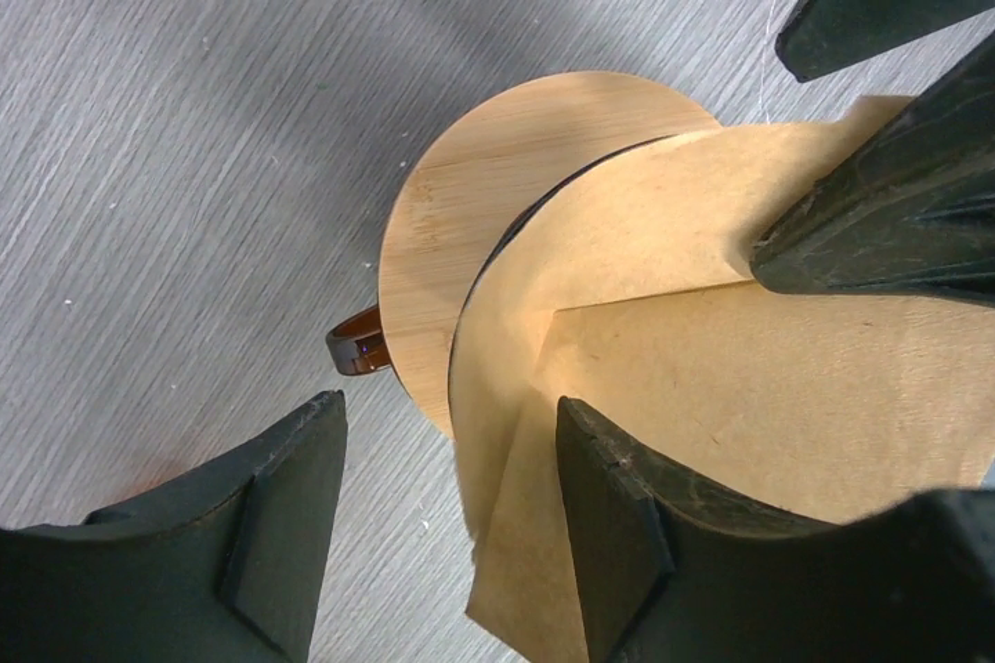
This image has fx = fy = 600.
In this image, the round wooden disc near <563, 120> sits on the gripper's right.
The gripper's remaining advance to be level with the round wooden disc near <563, 120> is 6.5 cm.
In this image, the brown paper coffee filter near <827, 399> sits on the gripper's right.
